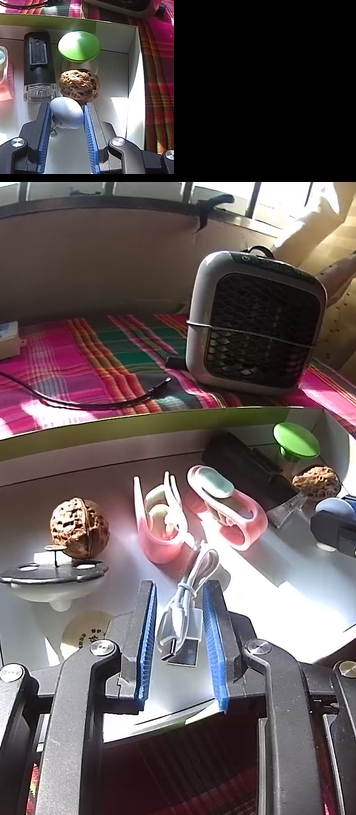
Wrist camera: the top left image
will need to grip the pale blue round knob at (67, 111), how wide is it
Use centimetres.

2.0 centimetres

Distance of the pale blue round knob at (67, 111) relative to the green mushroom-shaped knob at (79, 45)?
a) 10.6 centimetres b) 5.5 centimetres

b

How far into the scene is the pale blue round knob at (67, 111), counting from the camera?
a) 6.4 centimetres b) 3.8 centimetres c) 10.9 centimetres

c

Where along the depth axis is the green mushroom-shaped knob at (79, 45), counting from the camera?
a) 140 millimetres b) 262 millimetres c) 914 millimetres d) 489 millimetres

a

